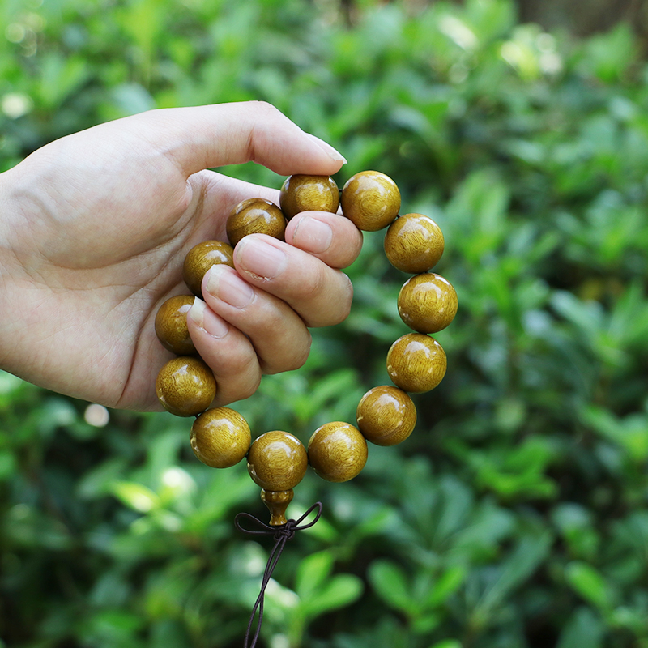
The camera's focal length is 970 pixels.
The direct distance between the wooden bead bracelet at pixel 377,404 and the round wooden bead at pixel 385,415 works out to 0.4 cm.
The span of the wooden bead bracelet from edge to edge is 7.9 cm.
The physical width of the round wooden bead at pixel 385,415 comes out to 1.7 cm.
